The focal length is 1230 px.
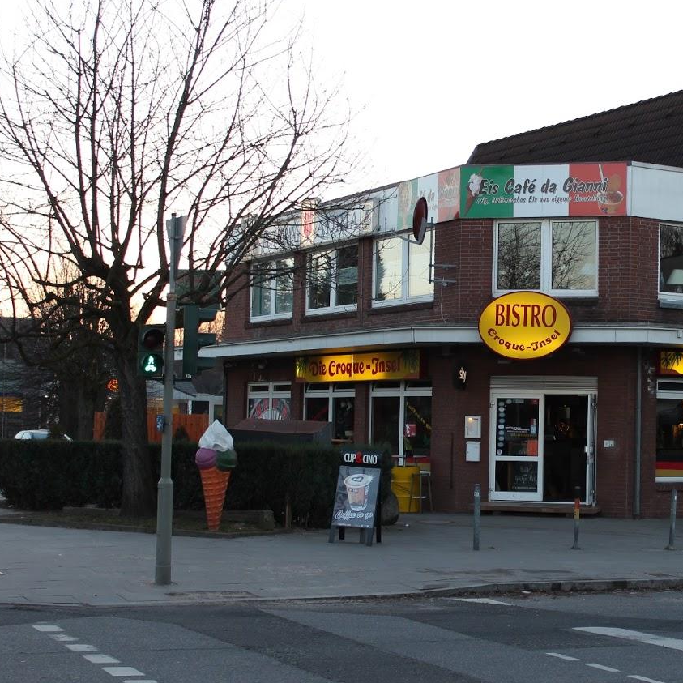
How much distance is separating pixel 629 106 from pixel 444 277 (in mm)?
8423

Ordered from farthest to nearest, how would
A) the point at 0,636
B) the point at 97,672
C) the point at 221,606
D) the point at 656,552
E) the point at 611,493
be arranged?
the point at 611,493, the point at 656,552, the point at 221,606, the point at 0,636, the point at 97,672

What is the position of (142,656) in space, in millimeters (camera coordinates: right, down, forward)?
(-1506, 2381, 9249)

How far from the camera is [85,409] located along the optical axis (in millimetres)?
42086

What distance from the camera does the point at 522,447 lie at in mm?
24700

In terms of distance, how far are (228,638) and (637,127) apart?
2180 cm

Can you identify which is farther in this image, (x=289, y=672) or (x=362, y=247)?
(x=362, y=247)

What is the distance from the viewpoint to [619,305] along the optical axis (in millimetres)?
23719

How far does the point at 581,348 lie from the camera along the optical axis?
2412 centimetres

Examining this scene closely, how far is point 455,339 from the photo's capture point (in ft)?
79.2

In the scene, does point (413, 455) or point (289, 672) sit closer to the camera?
point (289, 672)

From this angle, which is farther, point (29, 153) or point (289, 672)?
point (29, 153)

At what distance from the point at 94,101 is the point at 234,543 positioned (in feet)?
24.7

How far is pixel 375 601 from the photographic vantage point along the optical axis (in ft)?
44.2

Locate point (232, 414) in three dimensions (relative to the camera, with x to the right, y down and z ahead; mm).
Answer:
(-2940, 1960, 32958)

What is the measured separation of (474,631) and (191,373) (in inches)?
192

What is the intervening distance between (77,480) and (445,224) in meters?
8.90

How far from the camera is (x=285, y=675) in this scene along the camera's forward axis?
869 cm

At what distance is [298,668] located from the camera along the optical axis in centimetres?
898

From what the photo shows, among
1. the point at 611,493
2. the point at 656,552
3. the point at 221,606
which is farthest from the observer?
the point at 611,493

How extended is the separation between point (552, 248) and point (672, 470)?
199 inches

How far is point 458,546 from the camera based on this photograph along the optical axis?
60.9 ft

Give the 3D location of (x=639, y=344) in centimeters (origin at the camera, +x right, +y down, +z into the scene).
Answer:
(575, 6, 2365)
